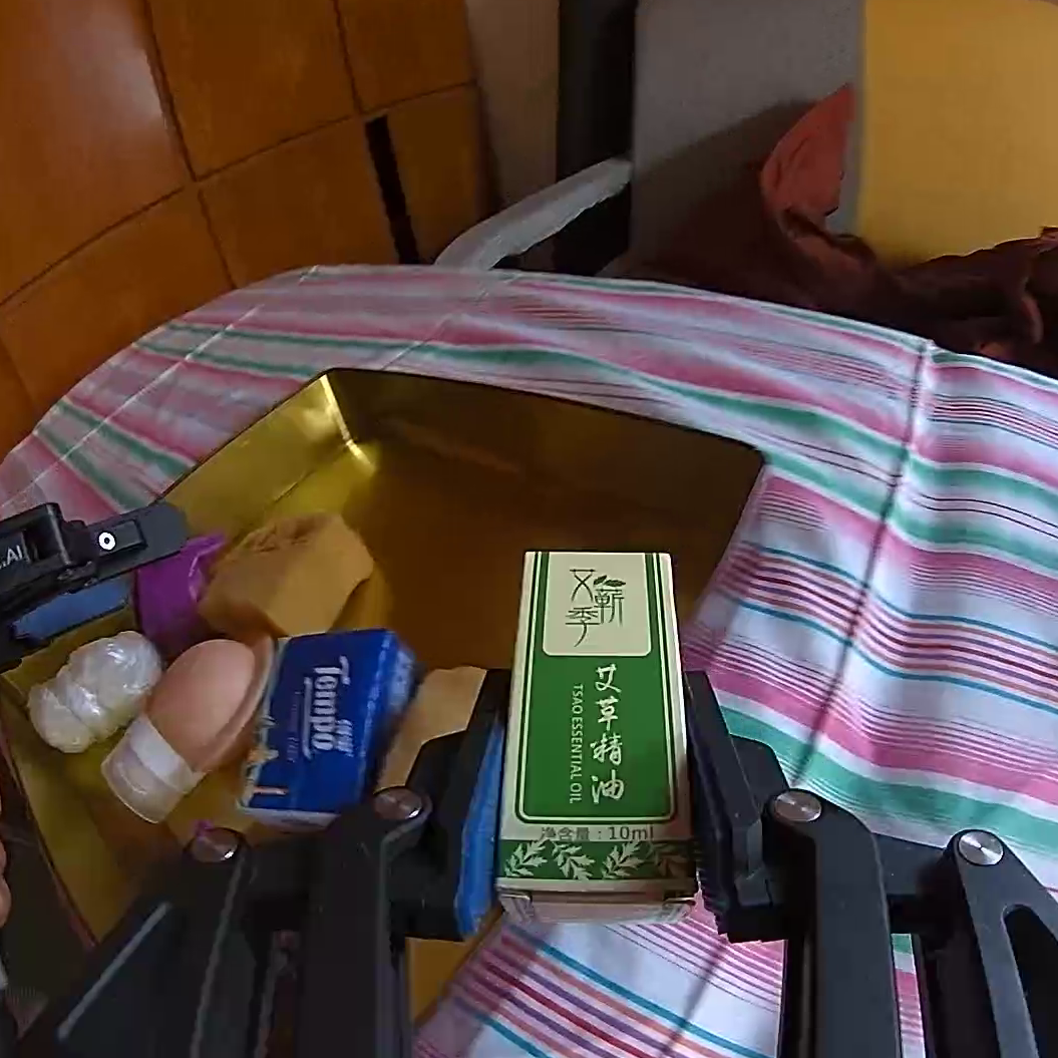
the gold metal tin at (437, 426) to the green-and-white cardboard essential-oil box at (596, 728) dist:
26.5 cm
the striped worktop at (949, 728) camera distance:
18.6 cm
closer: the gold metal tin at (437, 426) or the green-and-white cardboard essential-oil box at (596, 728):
the green-and-white cardboard essential-oil box
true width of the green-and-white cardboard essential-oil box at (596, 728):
2.9 cm
